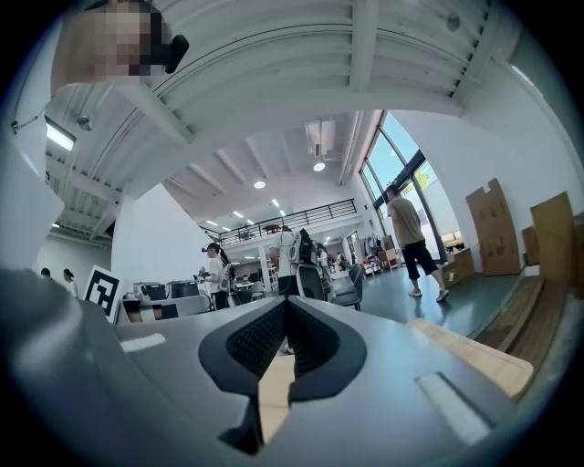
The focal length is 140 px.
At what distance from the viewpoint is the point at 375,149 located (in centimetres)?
408.9

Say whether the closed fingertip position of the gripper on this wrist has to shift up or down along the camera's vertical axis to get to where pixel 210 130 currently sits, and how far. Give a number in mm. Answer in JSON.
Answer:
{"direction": "up", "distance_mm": 1100}

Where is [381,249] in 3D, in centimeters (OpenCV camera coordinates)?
(344.5, 71.4, 465.8)

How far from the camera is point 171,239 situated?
2.814 meters

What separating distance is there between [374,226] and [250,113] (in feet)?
18.438

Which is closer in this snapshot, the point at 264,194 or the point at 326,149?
the point at 326,149

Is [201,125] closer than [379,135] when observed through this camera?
Yes

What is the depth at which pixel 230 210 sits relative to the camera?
7.250 m

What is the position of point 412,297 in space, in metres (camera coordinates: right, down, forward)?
(2.109, 1.162, 1.787)

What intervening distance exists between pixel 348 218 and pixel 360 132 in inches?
147.17

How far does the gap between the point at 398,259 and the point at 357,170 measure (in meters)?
4.071

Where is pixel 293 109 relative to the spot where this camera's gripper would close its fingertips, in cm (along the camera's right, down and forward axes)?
(3.4, -120.6, 96.9)

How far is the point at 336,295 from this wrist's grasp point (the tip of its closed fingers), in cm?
215.9

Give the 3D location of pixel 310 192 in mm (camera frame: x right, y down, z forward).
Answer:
(1043, -1956, 6996)

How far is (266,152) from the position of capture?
5.694m

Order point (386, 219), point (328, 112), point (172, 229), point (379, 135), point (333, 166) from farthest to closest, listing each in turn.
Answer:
point (333, 166)
point (386, 219)
point (379, 135)
point (172, 229)
point (328, 112)

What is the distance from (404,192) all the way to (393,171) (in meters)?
0.755

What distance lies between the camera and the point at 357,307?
62.78 inches

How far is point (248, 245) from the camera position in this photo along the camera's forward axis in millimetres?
6949

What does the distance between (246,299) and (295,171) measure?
6513 millimetres

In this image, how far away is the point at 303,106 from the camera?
1060mm

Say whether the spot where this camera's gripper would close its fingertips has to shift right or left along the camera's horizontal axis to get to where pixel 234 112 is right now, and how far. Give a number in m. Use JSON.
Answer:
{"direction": "left", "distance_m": 0.577}

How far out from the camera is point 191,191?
6.629m

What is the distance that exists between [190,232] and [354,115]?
6.136m

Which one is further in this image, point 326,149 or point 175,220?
point 326,149

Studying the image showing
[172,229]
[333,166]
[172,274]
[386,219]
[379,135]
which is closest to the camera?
[172,274]

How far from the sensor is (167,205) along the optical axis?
2899 millimetres
